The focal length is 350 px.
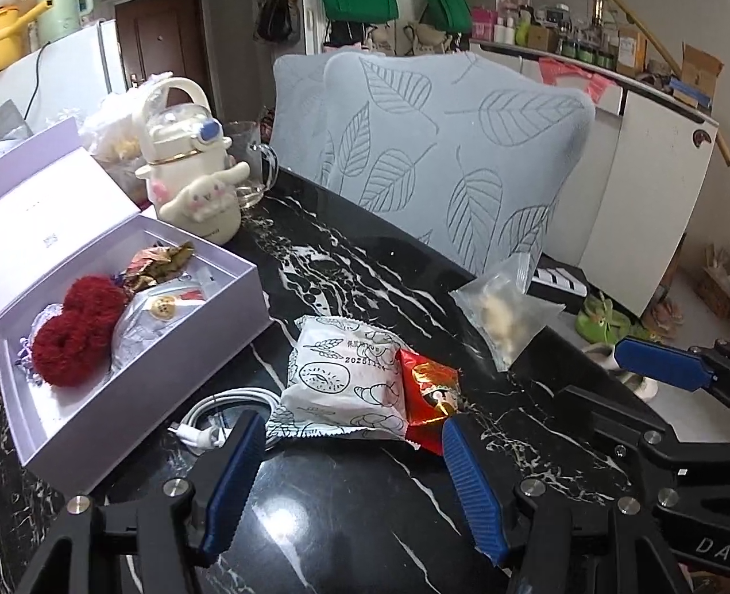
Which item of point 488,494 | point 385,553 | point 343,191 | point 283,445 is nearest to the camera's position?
point 488,494

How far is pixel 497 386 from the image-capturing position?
0.780 feet

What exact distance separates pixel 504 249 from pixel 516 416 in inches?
10.33

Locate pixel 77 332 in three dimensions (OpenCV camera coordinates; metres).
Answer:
(-0.232, 0.023, 0.214)

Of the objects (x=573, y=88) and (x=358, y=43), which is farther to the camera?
(x=358, y=43)

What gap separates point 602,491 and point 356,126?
57.7 cm

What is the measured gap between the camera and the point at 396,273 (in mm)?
338

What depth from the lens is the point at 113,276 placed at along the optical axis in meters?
0.33

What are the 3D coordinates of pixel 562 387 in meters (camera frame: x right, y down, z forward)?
(0.152, 0.066, 0.235)

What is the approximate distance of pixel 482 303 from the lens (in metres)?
0.28

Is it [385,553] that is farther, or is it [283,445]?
[283,445]

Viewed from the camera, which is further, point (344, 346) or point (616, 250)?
point (616, 250)

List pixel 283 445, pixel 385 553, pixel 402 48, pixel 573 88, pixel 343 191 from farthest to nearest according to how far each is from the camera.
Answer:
pixel 402 48, pixel 343 191, pixel 573 88, pixel 283 445, pixel 385 553

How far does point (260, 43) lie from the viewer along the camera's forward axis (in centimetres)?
220.4

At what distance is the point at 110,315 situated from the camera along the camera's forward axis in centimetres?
23.3

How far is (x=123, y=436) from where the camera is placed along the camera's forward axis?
182mm

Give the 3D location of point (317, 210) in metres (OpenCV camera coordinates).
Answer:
(-0.059, -0.111, 0.440)

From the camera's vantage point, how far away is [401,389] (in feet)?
0.65

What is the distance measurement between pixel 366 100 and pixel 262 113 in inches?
103.66

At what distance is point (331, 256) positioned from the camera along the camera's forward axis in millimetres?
359

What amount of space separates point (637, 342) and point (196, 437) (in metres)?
0.26

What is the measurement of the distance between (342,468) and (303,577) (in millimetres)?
72

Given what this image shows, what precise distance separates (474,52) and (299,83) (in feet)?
3.38
